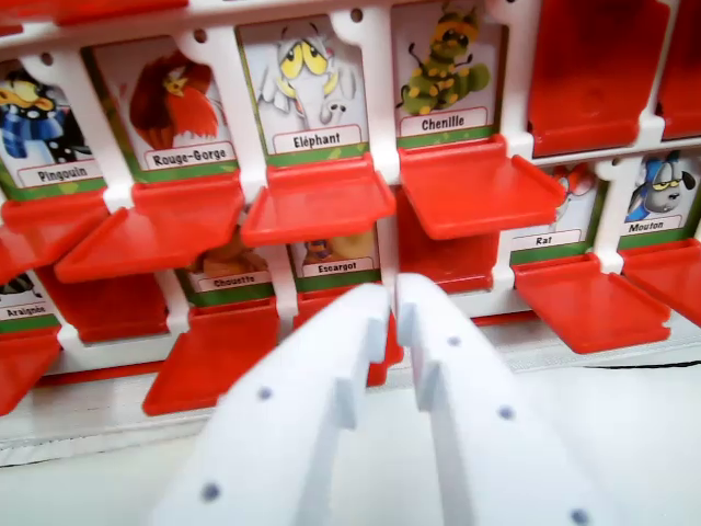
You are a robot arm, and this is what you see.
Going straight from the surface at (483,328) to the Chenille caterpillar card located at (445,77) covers 79 millimetres.
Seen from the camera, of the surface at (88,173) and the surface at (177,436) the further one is the surface at (177,436).
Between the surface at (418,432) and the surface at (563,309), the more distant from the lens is the surface at (418,432).
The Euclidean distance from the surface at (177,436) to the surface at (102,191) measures 89 millimetres.
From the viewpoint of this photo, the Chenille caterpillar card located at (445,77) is 90 millimetres away.
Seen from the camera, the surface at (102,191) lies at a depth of 93 millimetres.
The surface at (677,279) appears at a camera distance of 103 millimetres.
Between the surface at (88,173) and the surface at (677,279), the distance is 157 millimetres.
